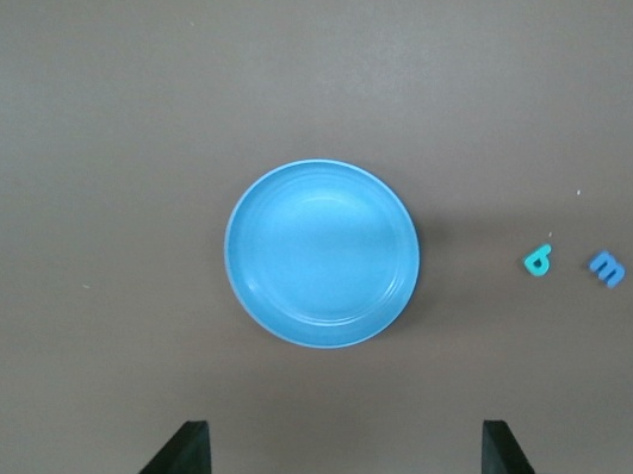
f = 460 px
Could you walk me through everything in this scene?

A round blue plate sits near the middle of a plain grey-brown surface, seen from above. To its right are two small letter-shaped pieces, one teal and one blue. Two dark gripper tips poke in at the bottom edge.

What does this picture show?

It shows an empty blue plate on a grey-brown surface with two small letter-shaped pieces to its right.

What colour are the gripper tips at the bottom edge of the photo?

Black or very dark

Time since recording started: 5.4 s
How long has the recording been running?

5.4 seconds

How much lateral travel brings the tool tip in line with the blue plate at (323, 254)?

Left: 4.6 cm.

